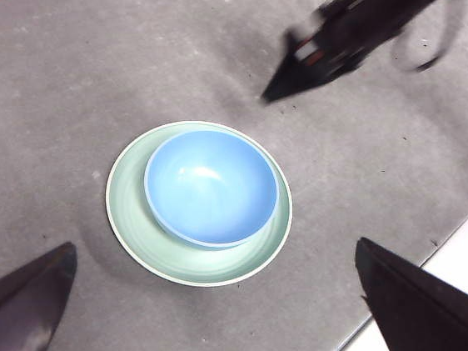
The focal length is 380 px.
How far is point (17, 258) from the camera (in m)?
0.358
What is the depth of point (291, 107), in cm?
54.1
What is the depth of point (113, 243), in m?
0.385
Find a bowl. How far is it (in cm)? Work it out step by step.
Position in the image: (210, 185)
Endpoints: (145, 189), (277, 189)
Span in pixels = 277 - 145 = 132 px
Physical span ≈ 13.9 cm
Distance from the camera = focal length * physical span / span in pixels = 380 * 13.9 / 132 = 40.0 cm
